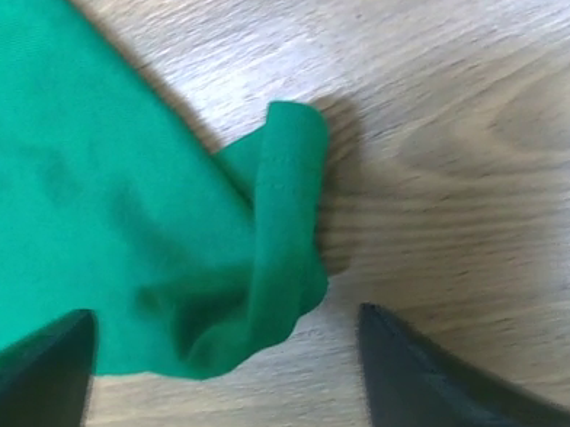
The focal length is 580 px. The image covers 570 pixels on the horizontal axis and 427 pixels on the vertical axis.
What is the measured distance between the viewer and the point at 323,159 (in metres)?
0.146

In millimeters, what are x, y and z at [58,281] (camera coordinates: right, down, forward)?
(-74, 22, 183)

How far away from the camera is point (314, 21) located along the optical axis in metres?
0.141

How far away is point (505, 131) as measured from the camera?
13.4cm

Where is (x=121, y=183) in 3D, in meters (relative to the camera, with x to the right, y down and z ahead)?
(-0.048, -0.009, 0.167)

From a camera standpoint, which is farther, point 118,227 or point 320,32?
point 118,227

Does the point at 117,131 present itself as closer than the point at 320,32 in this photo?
No

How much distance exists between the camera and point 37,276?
7.31 inches

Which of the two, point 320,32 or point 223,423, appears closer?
point 320,32

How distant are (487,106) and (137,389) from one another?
0.136m

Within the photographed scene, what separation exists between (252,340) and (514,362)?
0.215ft

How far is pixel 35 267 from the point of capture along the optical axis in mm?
185

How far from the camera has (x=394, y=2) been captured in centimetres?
13.5

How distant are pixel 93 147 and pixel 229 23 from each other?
0.177 feet

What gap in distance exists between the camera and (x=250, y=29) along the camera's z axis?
146 mm

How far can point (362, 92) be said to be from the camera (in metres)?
0.141

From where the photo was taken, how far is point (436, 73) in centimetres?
13.5

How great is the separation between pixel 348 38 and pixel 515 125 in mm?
43

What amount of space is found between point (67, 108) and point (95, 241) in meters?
0.041

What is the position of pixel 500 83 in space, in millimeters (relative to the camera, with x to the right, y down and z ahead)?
(47, -29, 132)

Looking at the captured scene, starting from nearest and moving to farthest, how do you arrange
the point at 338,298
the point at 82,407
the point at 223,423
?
the point at 82,407
the point at 338,298
the point at 223,423

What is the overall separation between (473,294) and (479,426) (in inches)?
2.91

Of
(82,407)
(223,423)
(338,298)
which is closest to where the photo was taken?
(82,407)
